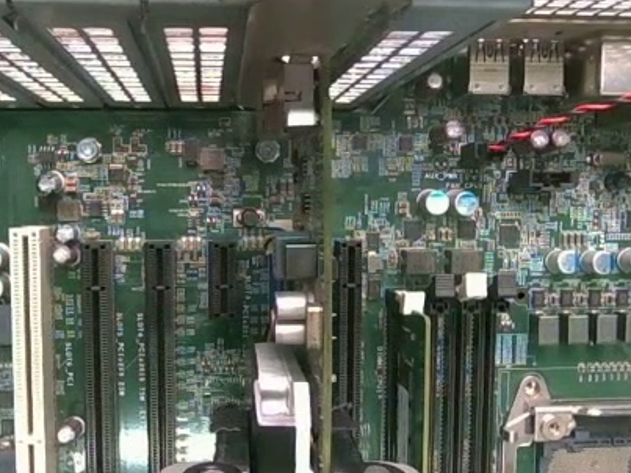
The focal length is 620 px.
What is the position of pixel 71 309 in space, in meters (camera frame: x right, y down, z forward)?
(-0.080, 0.024, 0.195)

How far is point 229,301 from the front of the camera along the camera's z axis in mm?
196

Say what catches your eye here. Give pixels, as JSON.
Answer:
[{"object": "gpu", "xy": [284, 428]}]

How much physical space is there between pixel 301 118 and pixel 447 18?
0.036 metres

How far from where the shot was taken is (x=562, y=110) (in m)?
0.215

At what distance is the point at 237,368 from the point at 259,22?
0.130 metres

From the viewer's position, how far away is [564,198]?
22.2 cm

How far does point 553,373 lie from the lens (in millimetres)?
225

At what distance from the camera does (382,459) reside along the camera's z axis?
0.214 m

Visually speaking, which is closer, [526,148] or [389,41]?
[389,41]

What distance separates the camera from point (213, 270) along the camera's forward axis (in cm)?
19.3

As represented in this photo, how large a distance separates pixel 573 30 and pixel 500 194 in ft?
0.185

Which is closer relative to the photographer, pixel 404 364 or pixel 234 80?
pixel 234 80

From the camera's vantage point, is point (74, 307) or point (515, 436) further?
point (515, 436)

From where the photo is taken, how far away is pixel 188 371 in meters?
0.203

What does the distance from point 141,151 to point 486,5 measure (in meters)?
0.127

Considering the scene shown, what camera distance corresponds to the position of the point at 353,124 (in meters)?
0.209

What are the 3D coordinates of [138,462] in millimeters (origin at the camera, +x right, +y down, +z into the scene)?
(-59, 76, 201)
